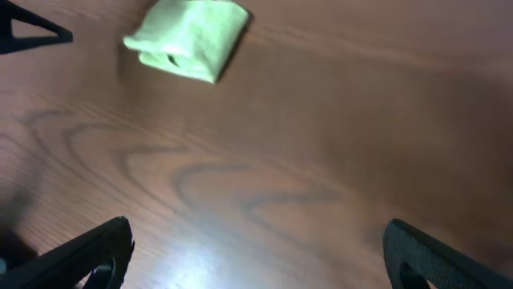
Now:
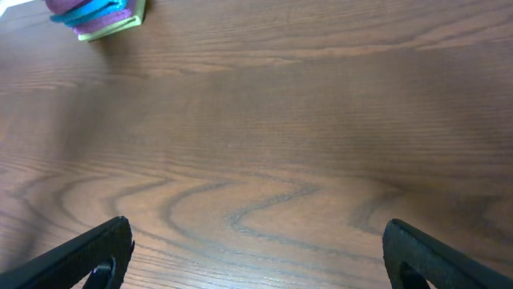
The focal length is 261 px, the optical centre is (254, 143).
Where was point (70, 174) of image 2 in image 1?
[83, 115]
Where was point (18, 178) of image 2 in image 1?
[28, 105]
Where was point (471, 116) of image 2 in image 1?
out of view
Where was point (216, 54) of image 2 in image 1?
[258, 24]
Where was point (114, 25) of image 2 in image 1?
out of view
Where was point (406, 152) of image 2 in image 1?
[436, 185]
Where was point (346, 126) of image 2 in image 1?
[381, 141]
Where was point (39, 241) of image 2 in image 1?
[45, 176]
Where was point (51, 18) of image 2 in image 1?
out of view
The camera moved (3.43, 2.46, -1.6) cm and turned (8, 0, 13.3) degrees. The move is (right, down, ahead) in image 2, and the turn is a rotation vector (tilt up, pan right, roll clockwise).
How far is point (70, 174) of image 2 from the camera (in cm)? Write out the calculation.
In image 1: (83, 115)
Lens distortion: small
With the camera's turn undone = (83, 115) rotated by (-8, 0, -13.3) degrees = (84, 191)
Parallax in y = 191 − 174 = 17 px
Pixels from centre = 191 − 143 = 48 px
Depth = (focal length × move down − pixels from centre × move ahead) / parallax = (261 × 2.46 − 48 × (-1.6)) / 17 = (642.06 − (-76.8)) / 17 = 718.86 / 17 = 42.3 cm
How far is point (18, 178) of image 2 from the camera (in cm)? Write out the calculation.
In image 1: (28, 105)
Lens distortion: small
With the camera's turn undone = (28, 105) rotated by (-8, 0, -13.3) degrees = (29, 194)
Parallax in y = 194 − 178 = 16 px
Pixels from centre = 194 − 143 = 51 px
Depth = (focal length × move down − pixels from centre × move ahead) / parallax = (261 × 2.46 − 51 × (-1.6)) / 16 = (642.06 − (-81.6)) / 16 = 723.66 / 16 = 45.2 cm
